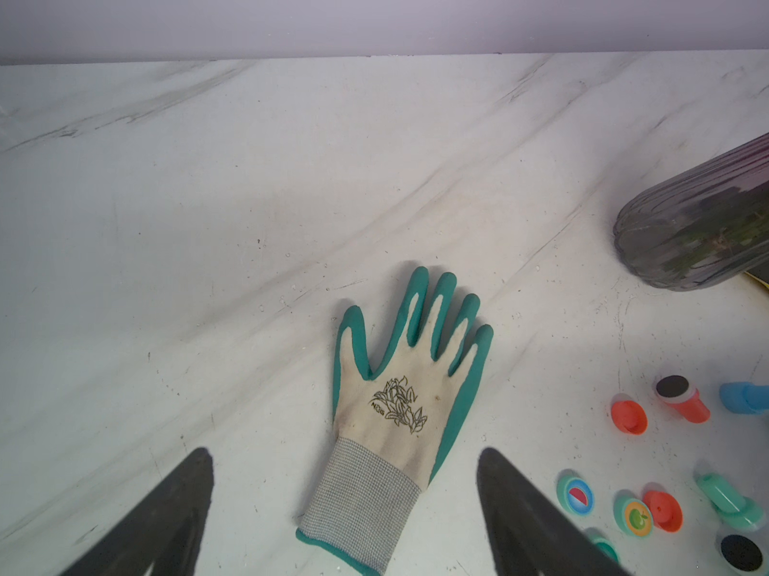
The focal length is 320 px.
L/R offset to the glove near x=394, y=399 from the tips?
The lateral offset of the glove near x=394, y=399 from the gripper fingertips is 3.6 centimetres right.
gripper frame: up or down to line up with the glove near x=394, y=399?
In gripper coordinates, the vertical direction toward the glove near x=394, y=399 is down.
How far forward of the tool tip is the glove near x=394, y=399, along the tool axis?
The approach depth from the fingertips to the glove near x=394, y=399 is about 13.4 centimetres.
